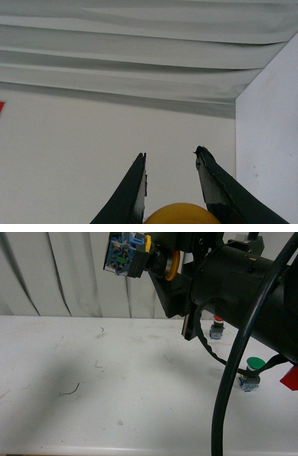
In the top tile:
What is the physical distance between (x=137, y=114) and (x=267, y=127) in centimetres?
45.5

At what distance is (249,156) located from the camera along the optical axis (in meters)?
0.60

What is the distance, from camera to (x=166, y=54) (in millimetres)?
502

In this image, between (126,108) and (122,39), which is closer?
(122,39)

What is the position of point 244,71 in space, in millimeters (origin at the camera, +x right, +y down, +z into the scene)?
(295, -133, 570)

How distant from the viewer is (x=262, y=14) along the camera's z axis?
38.5 cm

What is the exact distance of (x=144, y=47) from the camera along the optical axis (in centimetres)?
48.5

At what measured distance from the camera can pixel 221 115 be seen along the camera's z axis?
2.487 ft

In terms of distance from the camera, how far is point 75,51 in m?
0.53

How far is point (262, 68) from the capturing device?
557 millimetres

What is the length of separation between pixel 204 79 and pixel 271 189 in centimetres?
36.5

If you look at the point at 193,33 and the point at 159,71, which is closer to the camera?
the point at 193,33

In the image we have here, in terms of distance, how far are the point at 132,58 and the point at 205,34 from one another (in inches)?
8.15

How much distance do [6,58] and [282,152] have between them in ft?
2.82

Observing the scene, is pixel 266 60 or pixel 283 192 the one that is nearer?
pixel 283 192

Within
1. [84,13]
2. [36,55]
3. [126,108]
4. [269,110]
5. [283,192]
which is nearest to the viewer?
[84,13]

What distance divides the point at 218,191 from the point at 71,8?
0.46m

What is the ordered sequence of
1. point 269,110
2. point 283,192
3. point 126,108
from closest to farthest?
1. point 283,192
2. point 269,110
3. point 126,108

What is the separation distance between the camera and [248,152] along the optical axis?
0.61m

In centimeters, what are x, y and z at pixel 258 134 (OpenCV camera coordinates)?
(33.5, 6.4, 56.7)

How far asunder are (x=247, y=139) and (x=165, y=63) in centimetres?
38.1

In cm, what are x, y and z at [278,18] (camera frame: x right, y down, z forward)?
(27.7, -20.5, 39.4)

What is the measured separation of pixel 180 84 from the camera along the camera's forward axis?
67.2 cm
